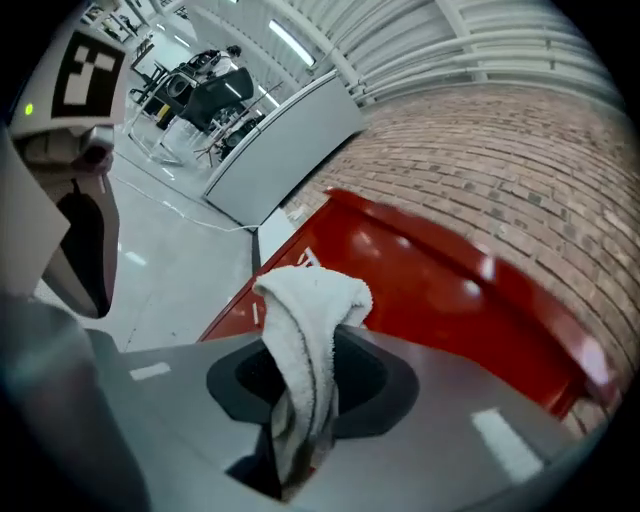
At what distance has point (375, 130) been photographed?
1.041m

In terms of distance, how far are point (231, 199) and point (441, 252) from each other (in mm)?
1320

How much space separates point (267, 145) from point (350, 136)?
0.891m

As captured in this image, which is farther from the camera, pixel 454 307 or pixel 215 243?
pixel 215 243

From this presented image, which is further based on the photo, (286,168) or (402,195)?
(286,168)

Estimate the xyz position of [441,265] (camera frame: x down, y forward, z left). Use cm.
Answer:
(1.0, 9.0, -8.8)

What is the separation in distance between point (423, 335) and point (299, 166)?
135.2cm

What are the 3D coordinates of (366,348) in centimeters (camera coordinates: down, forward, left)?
(5.0, 6.9, -2.5)

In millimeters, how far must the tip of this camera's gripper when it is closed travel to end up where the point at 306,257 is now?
98

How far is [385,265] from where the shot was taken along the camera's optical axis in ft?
0.392

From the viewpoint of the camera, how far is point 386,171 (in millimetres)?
656

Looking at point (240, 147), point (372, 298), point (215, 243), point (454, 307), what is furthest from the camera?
point (240, 147)

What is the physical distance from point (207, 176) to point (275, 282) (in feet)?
6.703

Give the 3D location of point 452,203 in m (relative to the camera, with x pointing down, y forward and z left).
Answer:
(-0.149, 0.366, -0.419)

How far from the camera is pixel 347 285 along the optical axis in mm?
108

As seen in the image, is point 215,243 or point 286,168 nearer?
point 215,243

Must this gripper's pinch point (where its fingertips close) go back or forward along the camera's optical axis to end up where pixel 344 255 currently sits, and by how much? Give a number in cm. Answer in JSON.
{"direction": "forward", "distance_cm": 4.8}

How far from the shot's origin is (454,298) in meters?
0.074

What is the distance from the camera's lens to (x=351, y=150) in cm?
108.8

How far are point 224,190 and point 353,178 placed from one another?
950 mm

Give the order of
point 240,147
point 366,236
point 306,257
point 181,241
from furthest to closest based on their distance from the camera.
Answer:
point 240,147 > point 181,241 > point 306,257 > point 366,236

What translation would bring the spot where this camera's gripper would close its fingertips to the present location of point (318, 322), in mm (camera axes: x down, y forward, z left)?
(-9, -17, -8)

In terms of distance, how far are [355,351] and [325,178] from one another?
1.173m

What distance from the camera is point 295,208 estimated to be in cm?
111.0

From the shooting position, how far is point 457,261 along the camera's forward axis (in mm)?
79

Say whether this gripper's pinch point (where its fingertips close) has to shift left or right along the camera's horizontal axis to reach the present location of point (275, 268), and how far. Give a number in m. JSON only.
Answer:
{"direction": "left", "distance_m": 0.059}

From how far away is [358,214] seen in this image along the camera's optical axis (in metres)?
0.174
